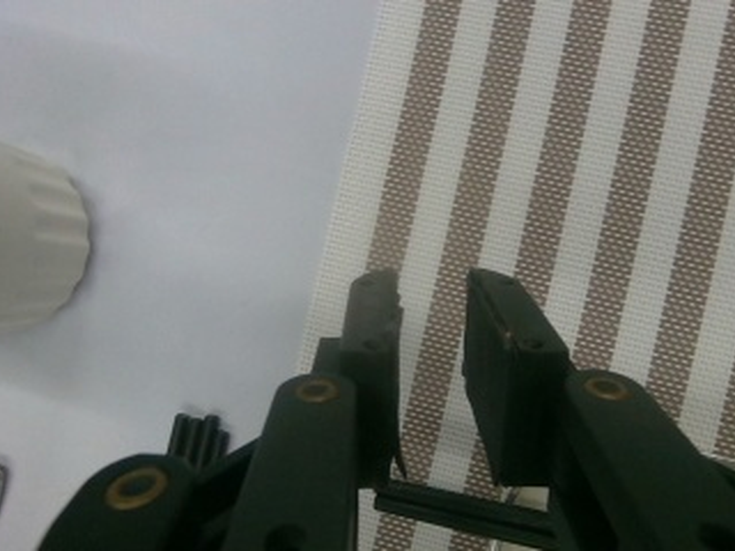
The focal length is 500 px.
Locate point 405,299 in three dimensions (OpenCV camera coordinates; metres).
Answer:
(0.012, 0.008, 0.156)

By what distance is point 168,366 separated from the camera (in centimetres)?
16.8

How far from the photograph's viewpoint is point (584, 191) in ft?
0.490

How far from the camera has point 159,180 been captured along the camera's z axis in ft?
0.559

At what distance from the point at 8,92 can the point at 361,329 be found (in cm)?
17.6

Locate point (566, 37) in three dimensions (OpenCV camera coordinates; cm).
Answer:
(6.1, -7.3, 15.1)

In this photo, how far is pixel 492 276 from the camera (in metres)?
0.099

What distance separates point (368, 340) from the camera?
0.079m

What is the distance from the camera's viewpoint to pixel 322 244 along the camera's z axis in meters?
0.161

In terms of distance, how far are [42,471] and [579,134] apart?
209mm

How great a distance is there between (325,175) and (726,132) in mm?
122

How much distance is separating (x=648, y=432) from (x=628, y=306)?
98mm

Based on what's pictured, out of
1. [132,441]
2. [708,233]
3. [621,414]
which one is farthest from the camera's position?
[132,441]

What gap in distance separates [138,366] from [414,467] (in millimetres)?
97

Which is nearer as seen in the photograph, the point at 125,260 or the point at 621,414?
the point at 621,414

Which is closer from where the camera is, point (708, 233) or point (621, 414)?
point (621, 414)

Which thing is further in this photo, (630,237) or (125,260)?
(125,260)

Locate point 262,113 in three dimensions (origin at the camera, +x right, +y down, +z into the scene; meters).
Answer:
(-0.034, -0.053, 0.165)

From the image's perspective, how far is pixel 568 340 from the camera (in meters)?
0.149

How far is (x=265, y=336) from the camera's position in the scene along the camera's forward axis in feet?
0.535

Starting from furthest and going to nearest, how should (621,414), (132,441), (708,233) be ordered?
1. (132,441)
2. (708,233)
3. (621,414)

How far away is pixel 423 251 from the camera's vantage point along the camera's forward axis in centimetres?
15.6

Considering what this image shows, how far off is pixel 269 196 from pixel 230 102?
35 mm
